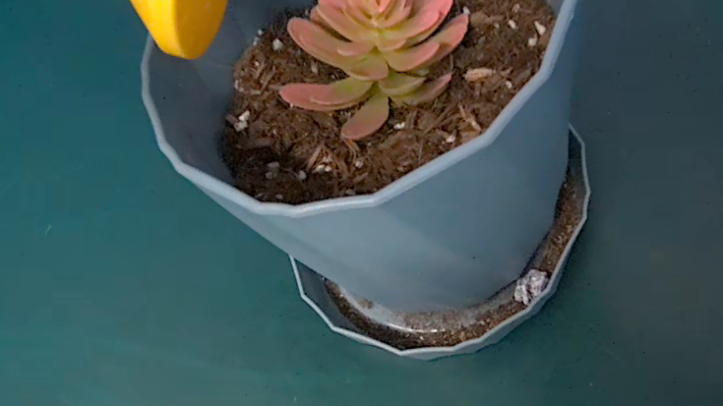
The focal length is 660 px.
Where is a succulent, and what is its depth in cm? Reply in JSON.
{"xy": [375, 29], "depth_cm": 22.5}
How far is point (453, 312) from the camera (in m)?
0.277
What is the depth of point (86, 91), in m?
0.414
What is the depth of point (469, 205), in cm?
19.3
